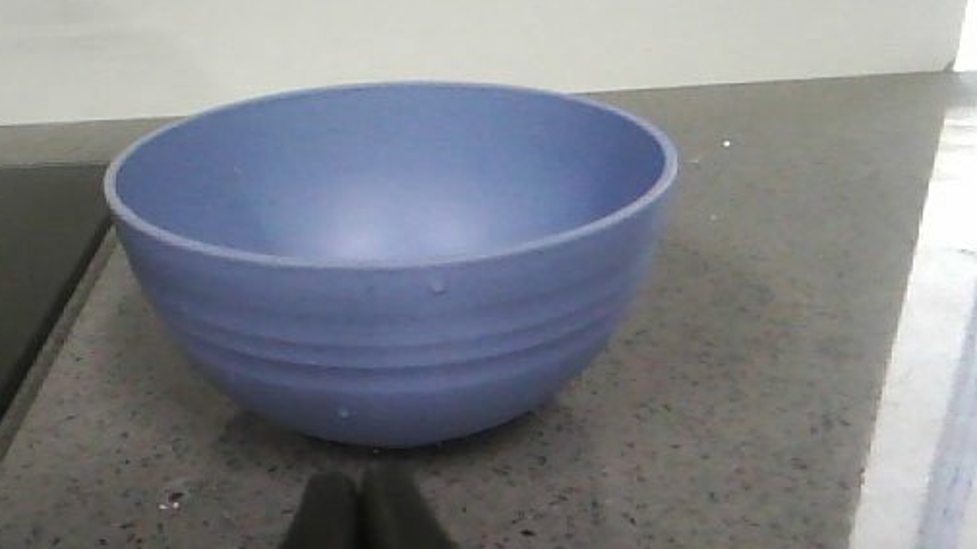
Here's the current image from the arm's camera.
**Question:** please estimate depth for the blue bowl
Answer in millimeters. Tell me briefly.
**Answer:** It's 335 millimetres away.

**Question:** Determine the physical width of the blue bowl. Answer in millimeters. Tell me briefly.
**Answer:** Probably around 122 millimetres.

